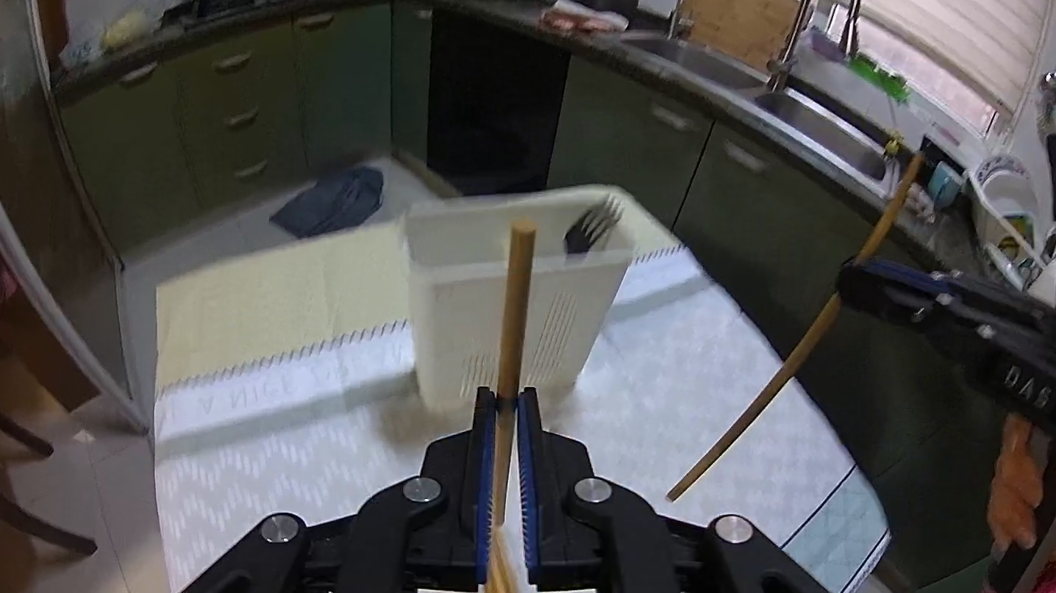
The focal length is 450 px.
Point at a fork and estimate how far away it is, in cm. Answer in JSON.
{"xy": [603, 215], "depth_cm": 30.6}
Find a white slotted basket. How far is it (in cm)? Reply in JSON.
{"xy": [456, 242], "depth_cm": 30.2}
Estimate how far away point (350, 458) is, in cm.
32.0
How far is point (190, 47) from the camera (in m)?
1.040
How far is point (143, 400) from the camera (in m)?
0.998
